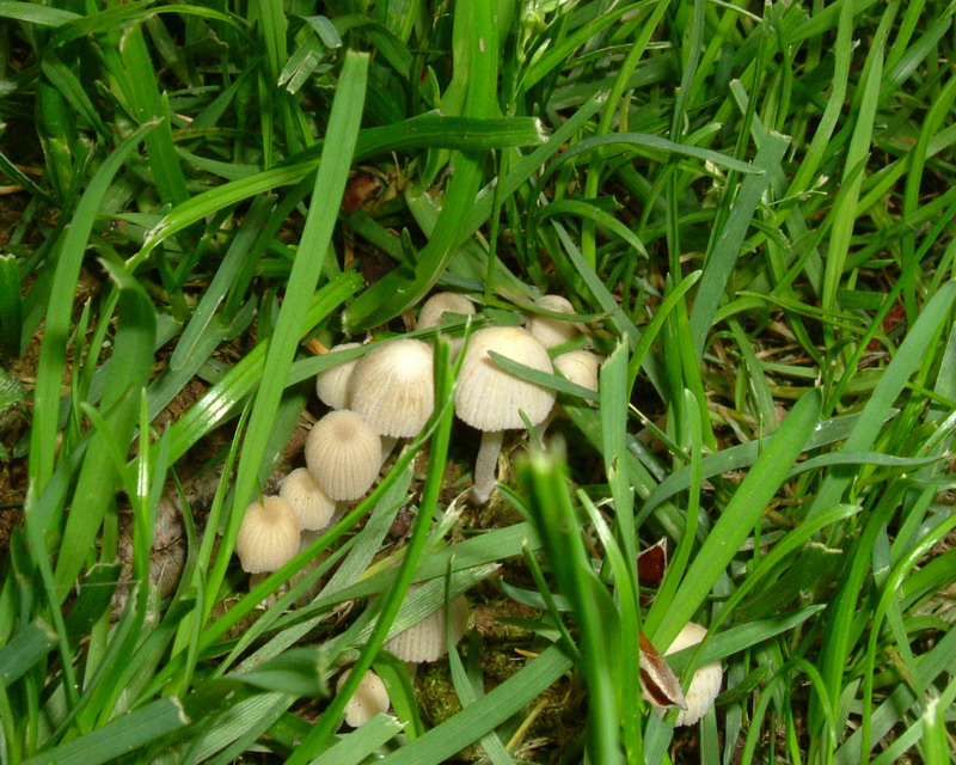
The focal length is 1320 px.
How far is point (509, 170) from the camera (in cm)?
17.4
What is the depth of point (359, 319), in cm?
17.7
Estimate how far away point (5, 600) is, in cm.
14.5
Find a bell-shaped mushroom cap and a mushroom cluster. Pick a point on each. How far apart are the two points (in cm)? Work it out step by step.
Bell-shaped mushroom cap: at (700, 678), depth ≈ 15.5 cm
Mushroom cluster: at (405, 408), depth ≈ 16.7 cm
Gap across the image ≈ 4.7 cm
Depth gap = 16.7 - 15.5 = 1.2 cm
Straight-line distance = √(gap across the image² + depth gap²) = √(4.7² + 1.2²) = 4.9 cm
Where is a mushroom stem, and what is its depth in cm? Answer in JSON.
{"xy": [486, 465], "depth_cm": 17.9}
